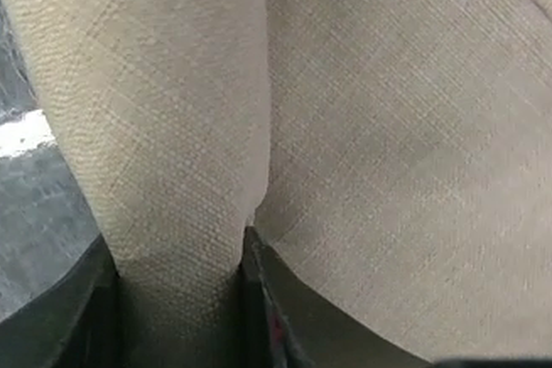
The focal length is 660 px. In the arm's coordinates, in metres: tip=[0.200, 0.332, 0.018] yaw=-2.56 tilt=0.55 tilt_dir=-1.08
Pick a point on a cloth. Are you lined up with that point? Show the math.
Cloth: at (316, 56)
Going straight down, the gripper lands at: (182, 244)
Gap right in the picture ≈ 0.029 m
Gap up in the picture ≈ 0.041 m
Picture right, in the arm's axes = (cos(yaw), sin(yaw)) = (cos(-2.56), sin(-2.56)) = (-0.836, -0.549)
Picture up, in the arm's axes = (-sin(yaw), cos(yaw)) = (0.549, -0.836)
Move = gap right × picture right + gap up × picture up = 0.029 × (-0.836, -0.549) + 0.041 × (0.549, -0.836) = (-0.002, -0.050) m
New position = tip + move = (0.200, 0.332) + (-0.002, -0.050) = (0.198, 0.282) m
Distance to move = √((-0.002)² + (-0.050)²) = 0.050 m
Lined up (within 0.02 m)? 0.050 ≥ 0.02, so no
